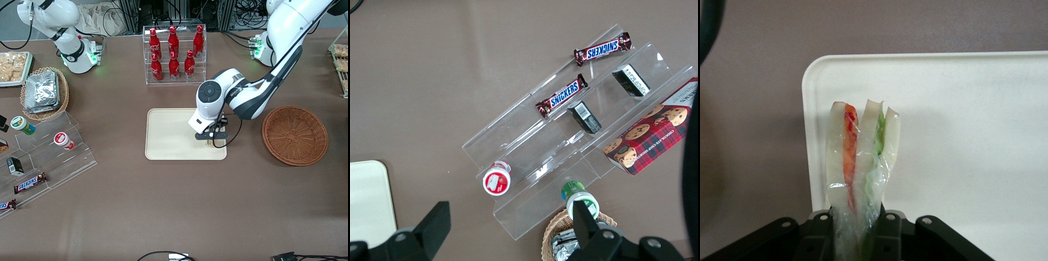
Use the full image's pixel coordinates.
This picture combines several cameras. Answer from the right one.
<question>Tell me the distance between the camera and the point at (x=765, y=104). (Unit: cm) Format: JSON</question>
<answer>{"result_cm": 25.2}</answer>
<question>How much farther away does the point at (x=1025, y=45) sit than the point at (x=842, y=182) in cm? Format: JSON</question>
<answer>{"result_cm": 6.8}</answer>
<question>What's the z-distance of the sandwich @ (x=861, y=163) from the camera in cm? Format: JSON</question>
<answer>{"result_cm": 14.4}</answer>
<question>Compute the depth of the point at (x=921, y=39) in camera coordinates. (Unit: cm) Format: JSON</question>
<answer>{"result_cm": 21.6}</answer>
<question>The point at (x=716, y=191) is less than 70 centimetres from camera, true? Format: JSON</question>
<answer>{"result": true}</answer>
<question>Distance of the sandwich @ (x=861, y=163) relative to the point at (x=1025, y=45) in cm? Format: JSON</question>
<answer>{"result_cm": 20.0}</answer>
